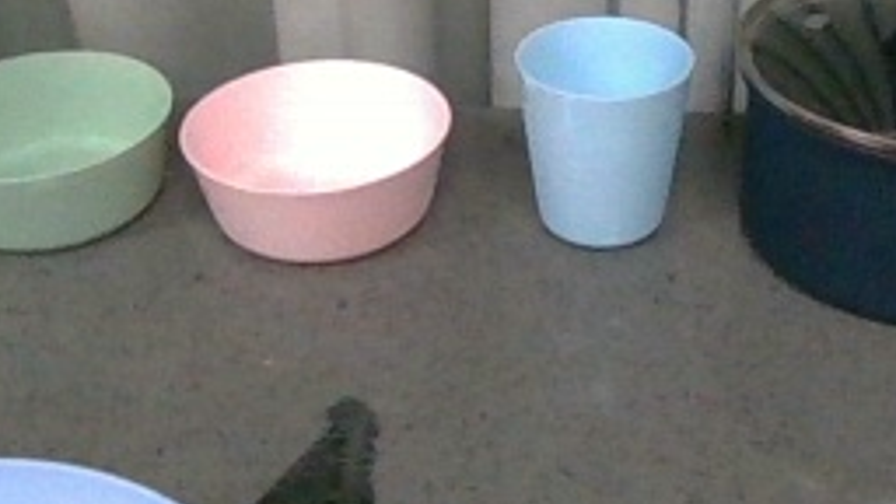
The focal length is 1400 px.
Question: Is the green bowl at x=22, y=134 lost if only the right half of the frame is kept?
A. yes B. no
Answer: A. yes

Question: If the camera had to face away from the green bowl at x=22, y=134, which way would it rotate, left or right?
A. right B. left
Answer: A. right

